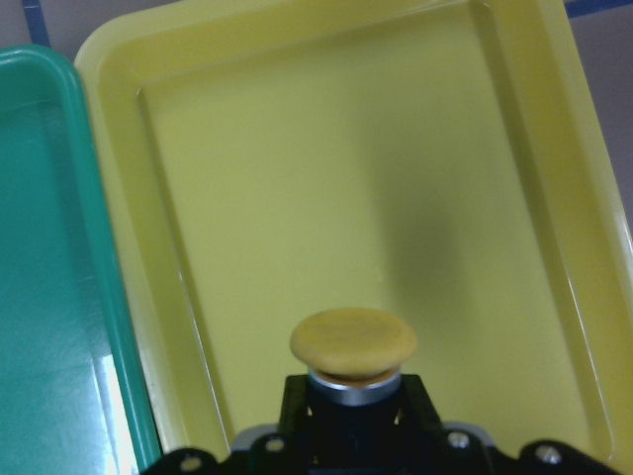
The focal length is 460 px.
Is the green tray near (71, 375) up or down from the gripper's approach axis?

down

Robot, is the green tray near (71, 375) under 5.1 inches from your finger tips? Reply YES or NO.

NO

